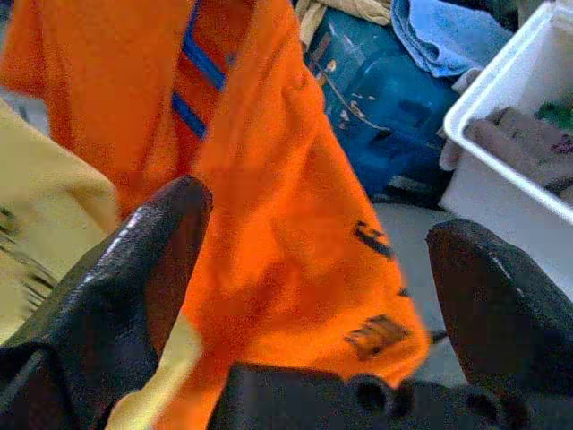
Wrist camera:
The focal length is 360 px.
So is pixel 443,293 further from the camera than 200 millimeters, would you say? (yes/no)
no
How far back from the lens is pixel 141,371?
70 millimeters
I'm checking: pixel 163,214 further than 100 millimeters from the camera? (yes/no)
no
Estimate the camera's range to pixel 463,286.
84 millimeters
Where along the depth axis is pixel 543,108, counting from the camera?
639 millimeters
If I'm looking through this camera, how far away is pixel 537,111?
643 millimeters
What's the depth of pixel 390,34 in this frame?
617 millimeters
